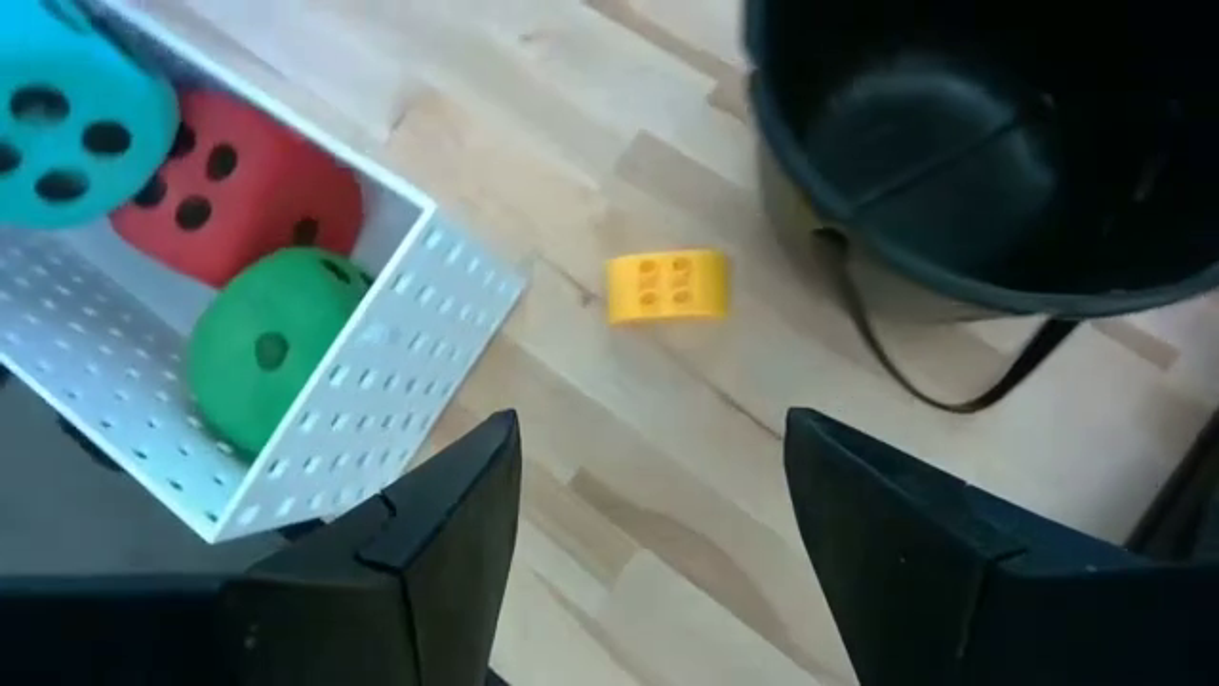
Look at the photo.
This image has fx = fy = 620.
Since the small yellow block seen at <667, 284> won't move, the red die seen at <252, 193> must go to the right in the image to meet it.
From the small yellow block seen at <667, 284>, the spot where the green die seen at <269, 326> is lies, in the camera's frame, 7 inches to the left, 1 inch down and 2 inches back.
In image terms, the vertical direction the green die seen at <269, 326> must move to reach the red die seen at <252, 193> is up.
